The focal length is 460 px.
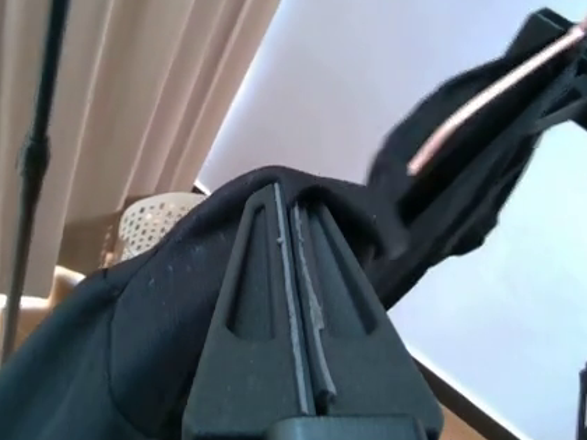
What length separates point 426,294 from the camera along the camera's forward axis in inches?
60.27

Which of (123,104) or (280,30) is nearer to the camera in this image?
(123,104)

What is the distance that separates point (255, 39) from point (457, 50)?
574 millimetres

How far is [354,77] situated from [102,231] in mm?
858

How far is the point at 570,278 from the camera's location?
1.317 m

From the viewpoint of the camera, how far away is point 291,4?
4.507 feet

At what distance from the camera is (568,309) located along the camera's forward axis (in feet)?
4.435

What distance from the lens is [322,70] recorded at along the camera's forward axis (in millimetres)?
1413

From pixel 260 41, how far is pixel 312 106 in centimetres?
26.1

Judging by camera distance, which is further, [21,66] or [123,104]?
[123,104]

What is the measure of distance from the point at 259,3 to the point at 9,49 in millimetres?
757

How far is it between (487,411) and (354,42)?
4.212 ft

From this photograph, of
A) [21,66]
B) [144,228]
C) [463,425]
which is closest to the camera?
[21,66]

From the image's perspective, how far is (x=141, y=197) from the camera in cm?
126.7

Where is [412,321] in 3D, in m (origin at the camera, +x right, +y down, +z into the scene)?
(0.404, 0.349, 1.595)

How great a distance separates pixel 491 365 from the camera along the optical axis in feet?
4.993

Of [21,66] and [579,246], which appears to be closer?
[21,66]

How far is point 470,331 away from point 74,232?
1239 mm

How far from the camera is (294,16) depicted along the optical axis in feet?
4.536

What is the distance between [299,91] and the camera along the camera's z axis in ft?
4.827

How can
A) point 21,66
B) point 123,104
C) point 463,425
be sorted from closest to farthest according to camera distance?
point 21,66
point 123,104
point 463,425

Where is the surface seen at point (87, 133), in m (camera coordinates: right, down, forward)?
(-0.435, -0.183, 0.918)

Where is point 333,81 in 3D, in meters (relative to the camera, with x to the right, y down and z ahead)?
(0.119, -0.426, 1.412)
